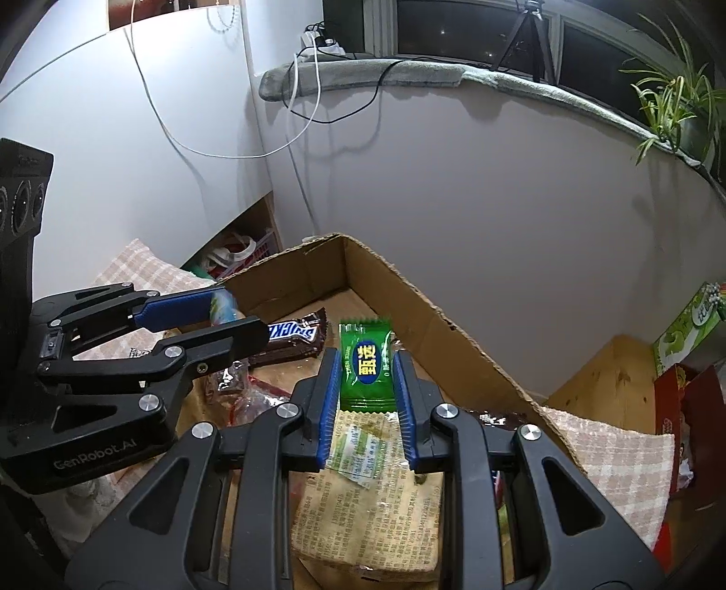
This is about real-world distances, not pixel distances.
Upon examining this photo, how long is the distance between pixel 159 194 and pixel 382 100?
1.443ft

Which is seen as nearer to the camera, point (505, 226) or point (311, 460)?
point (311, 460)

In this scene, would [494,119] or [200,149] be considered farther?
[200,149]

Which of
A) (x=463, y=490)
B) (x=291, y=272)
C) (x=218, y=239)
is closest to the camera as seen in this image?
(x=463, y=490)

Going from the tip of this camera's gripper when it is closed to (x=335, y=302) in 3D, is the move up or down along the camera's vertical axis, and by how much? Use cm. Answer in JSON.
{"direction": "up", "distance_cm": 2.2}

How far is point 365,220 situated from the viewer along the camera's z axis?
0.61 meters

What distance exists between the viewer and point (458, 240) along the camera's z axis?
535 millimetres

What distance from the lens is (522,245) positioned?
18.45 inches

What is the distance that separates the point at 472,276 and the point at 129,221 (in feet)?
2.27

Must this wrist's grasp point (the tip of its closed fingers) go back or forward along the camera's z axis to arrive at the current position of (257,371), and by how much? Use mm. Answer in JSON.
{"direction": "forward", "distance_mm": 72}

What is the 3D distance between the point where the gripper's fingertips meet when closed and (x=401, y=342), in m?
0.09

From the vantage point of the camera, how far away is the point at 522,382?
0.73 meters

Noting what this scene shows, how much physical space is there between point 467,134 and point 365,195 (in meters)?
0.25

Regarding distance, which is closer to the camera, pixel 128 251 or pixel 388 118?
pixel 128 251

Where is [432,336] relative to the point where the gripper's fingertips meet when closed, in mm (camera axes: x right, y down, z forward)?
(44, -3, 51)

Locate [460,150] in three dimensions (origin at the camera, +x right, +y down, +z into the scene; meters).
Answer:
(0.162, -0.229, 0.412)

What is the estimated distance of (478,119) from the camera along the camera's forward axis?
36.1 cm

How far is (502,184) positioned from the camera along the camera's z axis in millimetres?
417

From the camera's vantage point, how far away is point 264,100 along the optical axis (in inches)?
19.58

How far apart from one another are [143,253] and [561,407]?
3.383 feet

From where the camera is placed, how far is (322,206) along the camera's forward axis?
64.6cm

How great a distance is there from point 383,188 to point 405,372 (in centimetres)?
49.3

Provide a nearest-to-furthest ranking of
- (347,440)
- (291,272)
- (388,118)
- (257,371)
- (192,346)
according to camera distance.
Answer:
(192,346)
(347,440)
(257,371)
(291,272)
(388,118)

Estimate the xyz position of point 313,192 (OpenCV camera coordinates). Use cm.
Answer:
(-12.2, -22.2, 63.0)

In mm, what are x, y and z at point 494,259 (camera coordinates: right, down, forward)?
(262, -54, 522)

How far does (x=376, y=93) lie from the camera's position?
0.40 metres

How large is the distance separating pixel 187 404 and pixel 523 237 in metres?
0.55
